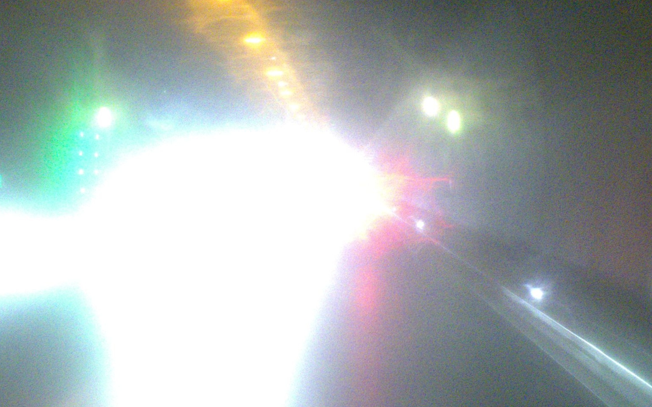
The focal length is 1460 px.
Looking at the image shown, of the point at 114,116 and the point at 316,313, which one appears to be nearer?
the point at 316,313

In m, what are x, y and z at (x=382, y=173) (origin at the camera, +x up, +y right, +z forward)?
(0.53, 1.00, 26.03)

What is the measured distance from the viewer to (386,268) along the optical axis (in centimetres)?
2595

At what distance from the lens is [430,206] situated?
25974 mm

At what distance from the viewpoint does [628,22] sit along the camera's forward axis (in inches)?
706

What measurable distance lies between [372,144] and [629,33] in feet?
28.6

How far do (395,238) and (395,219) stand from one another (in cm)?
34

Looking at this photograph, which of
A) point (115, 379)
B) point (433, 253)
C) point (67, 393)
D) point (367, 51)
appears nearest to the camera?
point (67, 393)

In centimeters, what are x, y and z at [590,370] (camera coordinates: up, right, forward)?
(-128, 204, 1122)

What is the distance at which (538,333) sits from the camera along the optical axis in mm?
13740

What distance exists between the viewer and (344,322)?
84.9ft

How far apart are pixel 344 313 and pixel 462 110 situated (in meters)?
15.5

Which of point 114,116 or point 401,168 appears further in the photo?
point 114,116

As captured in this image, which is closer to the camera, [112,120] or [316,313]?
[316,313]

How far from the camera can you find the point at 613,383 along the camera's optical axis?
10459mm

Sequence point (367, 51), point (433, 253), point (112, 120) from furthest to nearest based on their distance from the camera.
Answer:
point (367, 51)
point (112, 120)
point (433, 253)

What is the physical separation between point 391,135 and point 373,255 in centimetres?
214

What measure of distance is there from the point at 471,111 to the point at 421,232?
14.9 m

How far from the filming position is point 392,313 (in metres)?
25.9

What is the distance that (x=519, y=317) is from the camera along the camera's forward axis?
15.5 meters

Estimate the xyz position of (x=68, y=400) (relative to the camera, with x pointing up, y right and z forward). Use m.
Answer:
(-1.29, -1.70, 9.68)

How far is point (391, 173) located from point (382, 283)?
1.94 meters

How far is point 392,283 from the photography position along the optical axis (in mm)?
25853
